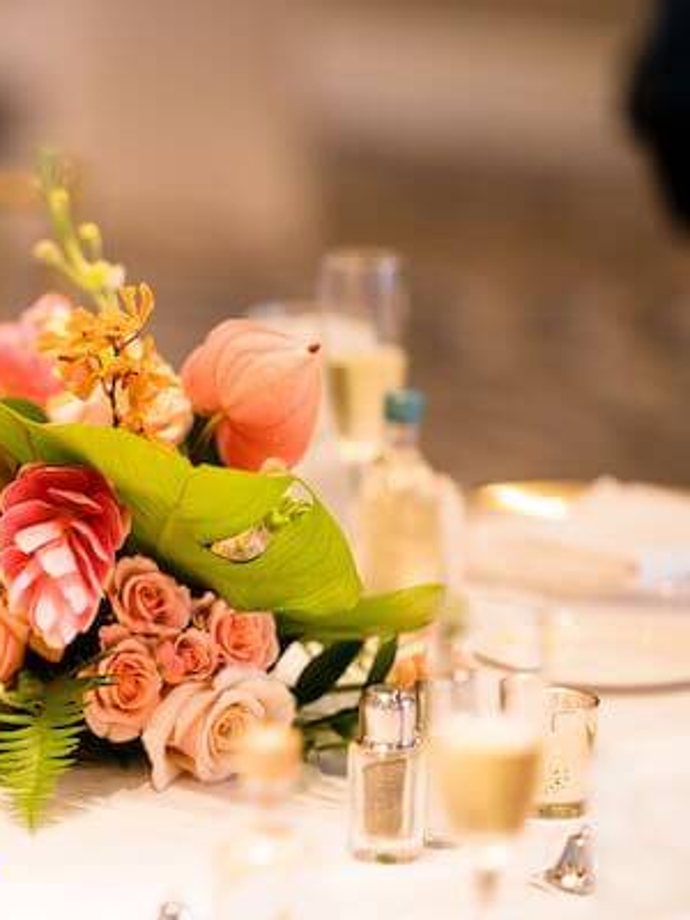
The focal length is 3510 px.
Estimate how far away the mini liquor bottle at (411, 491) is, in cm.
186.9
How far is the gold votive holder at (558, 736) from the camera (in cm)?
155.2
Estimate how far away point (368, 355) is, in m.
2.087
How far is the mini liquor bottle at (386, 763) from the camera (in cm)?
148.4
